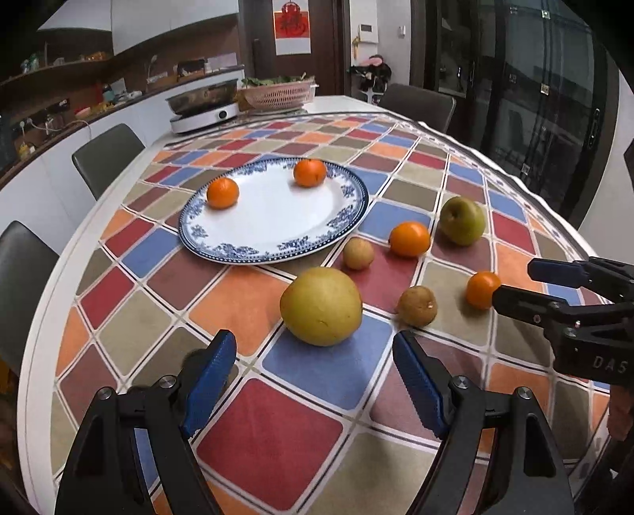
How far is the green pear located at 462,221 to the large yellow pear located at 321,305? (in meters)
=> approx 0.160 m
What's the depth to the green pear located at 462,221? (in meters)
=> About 0.193 m from the camera.
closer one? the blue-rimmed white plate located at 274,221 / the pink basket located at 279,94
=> The nearer one is the blue-rimmed white plate.
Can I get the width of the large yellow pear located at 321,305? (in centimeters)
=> About 4.7 cm.
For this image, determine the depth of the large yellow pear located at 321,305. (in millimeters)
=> The camera is 131 mm from the large yellow pear located at 321,305.
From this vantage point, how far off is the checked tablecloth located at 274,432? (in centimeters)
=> Maybe 11.8 cm.
